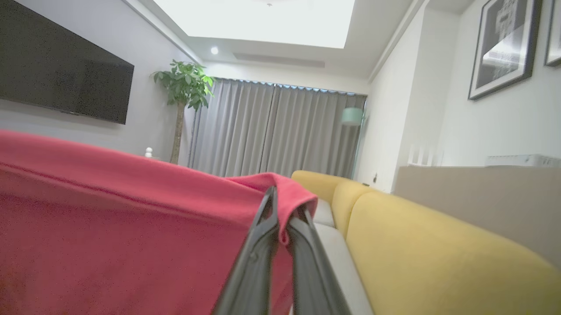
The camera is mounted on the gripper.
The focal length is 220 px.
Q1. How far off is the surface at column 229, row 162 from whoever took this picture in m?
A1. 3.91

Q2. closest to cam between the surface at column 395, row 141 and the surface at column 248, row 164?
A2. surface at column 395, row 141

Q3. I need to know: is the surface at column 245, row 140 over 2 m from the camera? Answer yes or no.
A3. yes

Q4. Say the depth of the surface at column 47, row 85. I need it in m.
A4. 1.68

Q5. Give the depth of the surface at column 427, row 181 relative to the camera. I need it in m.
A5. 1.21

Q6. Based on this photo, what's the distance between the surface at column 395, row 141 and the surface at column 427, row 181 in m?
A6. 0.70

Q7. Between the surface at column 229, row 162 and the surface at column 399, row 173, what's the distance in m?
A7. 2.93

